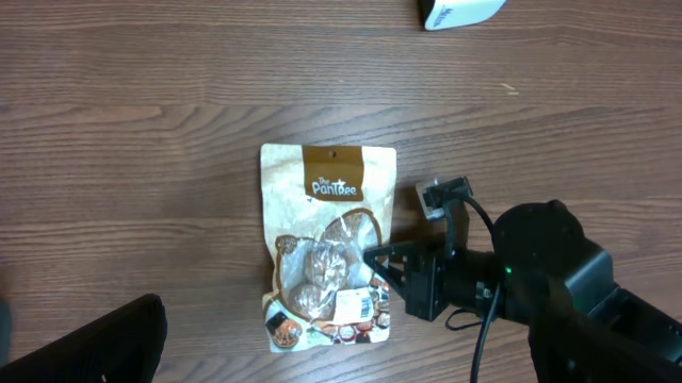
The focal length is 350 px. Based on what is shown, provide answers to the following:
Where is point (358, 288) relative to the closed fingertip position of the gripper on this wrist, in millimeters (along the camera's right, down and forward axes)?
(19, 76, 300)

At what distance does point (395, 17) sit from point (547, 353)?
407 mm

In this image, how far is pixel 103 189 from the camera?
0.368 meters

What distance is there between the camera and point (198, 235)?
0.383m

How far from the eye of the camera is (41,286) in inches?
14.28

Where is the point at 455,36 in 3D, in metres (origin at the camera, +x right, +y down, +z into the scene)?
(0.137, -0.190, 0.418)

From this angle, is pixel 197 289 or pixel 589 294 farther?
pixel 197 289

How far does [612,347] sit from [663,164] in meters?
0.558

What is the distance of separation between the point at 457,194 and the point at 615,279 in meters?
0.313

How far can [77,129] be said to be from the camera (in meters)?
0.363

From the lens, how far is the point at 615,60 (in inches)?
17.69

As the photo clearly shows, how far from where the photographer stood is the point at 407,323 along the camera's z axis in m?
0.421

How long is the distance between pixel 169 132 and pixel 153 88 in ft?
0.163

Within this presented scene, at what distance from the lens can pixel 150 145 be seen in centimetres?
37.4

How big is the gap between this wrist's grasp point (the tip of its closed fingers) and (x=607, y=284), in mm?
234

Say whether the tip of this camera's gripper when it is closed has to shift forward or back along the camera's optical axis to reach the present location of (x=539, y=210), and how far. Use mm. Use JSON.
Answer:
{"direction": "forward", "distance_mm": 156}

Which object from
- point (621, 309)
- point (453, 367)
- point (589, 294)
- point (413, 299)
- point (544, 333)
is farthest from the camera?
point (453, 367)

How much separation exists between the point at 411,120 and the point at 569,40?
237 millimetres

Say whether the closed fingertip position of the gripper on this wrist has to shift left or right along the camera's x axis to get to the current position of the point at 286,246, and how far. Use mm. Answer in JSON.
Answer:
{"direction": "left", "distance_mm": 62}

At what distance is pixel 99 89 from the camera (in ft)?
1.197

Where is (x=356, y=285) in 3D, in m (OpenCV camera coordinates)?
(0.016, 0.106, 0.394)

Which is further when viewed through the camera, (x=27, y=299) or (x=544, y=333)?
(x=27, y=299)

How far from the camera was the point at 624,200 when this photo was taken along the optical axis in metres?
0.458

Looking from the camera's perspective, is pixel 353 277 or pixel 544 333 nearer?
pixel 544 333

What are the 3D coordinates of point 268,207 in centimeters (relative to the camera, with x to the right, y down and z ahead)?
(-8.3, 1.7, 38.5)

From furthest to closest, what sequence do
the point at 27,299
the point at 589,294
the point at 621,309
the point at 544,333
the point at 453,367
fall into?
the point at 453,367, the point at 27,299, the point at 621,309, the point at 589,294, the point at 544,333

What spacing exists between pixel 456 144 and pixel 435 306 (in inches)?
7.93
